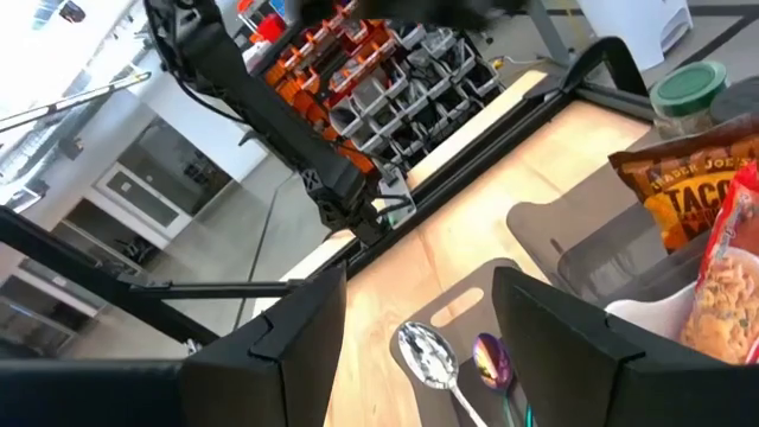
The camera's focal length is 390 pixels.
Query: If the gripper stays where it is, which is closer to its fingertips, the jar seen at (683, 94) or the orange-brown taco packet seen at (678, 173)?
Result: orange-brown taco packet
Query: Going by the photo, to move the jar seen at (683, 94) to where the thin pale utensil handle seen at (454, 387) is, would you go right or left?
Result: left
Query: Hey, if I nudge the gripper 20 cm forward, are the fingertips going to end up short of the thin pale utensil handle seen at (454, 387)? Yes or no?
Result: no
